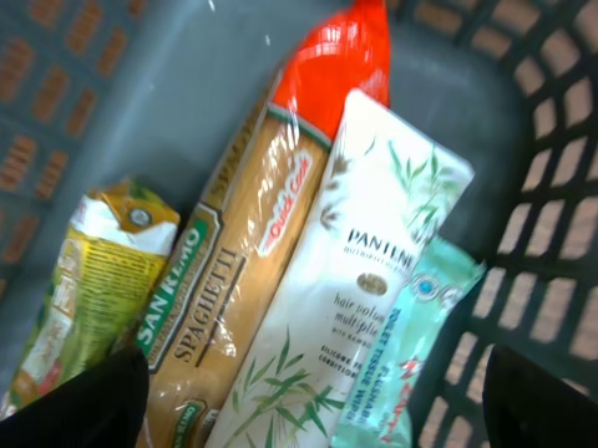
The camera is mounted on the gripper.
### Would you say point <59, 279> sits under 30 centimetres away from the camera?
yep

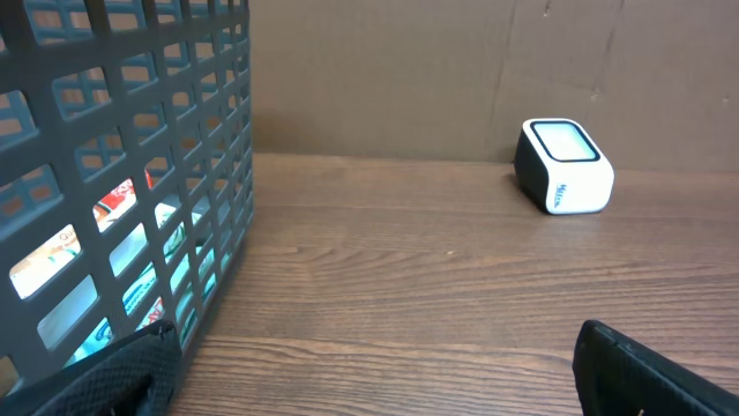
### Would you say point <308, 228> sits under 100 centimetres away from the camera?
yep

